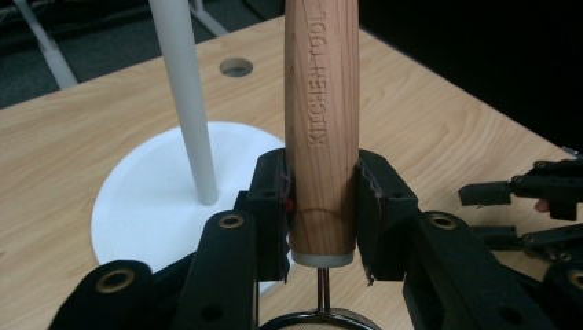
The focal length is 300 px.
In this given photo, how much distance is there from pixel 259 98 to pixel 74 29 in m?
1.515

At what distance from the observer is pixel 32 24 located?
115.6 cm

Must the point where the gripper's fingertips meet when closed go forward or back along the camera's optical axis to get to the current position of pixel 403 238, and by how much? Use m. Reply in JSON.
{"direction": "back", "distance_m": 0.037}

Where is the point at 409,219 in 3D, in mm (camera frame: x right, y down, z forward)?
(30, 14, 74)

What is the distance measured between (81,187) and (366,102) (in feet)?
1.149

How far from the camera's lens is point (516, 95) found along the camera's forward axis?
1.184 metres

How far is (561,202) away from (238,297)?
30.0 cm

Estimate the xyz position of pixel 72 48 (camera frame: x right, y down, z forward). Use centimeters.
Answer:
(-97.2, -51.7, 131.7)

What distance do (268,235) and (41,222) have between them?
0.968 ft

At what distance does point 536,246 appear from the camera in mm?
213

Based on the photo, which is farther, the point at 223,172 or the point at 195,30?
the point at 195,30

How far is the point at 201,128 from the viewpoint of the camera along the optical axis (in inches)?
8.55

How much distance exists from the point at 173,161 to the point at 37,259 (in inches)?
5.45

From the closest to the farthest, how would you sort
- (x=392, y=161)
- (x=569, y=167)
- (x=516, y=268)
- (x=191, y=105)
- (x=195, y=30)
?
(x=191, y=105), (x=569, y=167), (x=516, y=268), (x=392, y=161), (x=195, y=30)

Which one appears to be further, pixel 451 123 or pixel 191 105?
pixel 451 123

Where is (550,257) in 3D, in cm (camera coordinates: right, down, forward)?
(18.6, 6.7, 21.1)

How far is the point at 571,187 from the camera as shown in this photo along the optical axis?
0.744 ft

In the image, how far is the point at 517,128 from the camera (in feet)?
1.338

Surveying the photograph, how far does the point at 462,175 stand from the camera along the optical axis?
345 mm

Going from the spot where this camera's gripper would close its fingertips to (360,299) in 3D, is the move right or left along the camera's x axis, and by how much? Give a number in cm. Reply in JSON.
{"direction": "right", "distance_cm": 5.0}

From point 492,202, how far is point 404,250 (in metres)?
0.242

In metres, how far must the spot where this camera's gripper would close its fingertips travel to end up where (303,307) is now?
0.174

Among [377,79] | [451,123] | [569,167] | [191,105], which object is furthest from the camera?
[377,79]

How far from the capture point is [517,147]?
38.3 centimetres

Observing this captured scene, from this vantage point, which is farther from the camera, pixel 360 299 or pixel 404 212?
pixel 360 299

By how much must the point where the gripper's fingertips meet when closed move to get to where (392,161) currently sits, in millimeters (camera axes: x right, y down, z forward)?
(109, -10, 236)

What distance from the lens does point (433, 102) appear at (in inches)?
16.67
